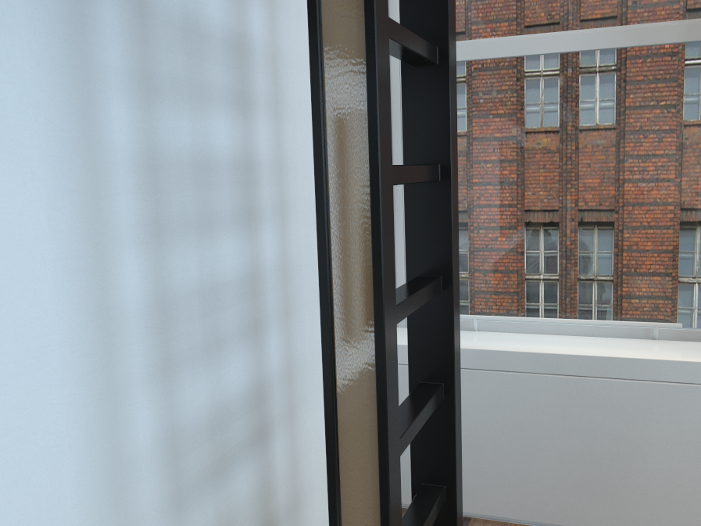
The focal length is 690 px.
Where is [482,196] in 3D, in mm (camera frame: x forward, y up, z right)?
(2838, 273, 543)

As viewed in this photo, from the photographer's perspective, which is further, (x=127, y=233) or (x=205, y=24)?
(x=205, y=24)

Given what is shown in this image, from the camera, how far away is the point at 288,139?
6.65 feet

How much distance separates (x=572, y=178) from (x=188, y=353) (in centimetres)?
176

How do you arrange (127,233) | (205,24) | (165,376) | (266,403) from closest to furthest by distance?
(127,233) → (165,376) → (205,24) → (266,403)

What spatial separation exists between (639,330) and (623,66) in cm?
101

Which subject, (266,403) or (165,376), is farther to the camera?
(266,403)

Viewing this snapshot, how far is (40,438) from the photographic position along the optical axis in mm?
1173

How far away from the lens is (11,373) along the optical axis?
112cm

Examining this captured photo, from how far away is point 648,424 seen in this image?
2406 mm

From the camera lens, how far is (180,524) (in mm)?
1549

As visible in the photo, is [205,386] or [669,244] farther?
[669,244]

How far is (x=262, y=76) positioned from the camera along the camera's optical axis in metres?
1.87

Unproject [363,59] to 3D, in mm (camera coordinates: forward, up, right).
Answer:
(1138, 333, 21)

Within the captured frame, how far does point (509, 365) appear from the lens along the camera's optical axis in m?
2.56

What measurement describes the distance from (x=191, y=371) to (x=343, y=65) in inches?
31.4

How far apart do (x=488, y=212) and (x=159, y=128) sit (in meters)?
1.69

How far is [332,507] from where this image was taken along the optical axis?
4.14 feet

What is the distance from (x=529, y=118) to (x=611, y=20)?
463 millimetres

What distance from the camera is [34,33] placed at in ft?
3.78

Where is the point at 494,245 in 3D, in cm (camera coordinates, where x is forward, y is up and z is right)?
(285, 7, 59)

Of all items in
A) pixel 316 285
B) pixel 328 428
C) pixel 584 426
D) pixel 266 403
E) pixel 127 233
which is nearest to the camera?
pixel 328 428

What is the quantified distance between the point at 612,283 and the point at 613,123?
62cm
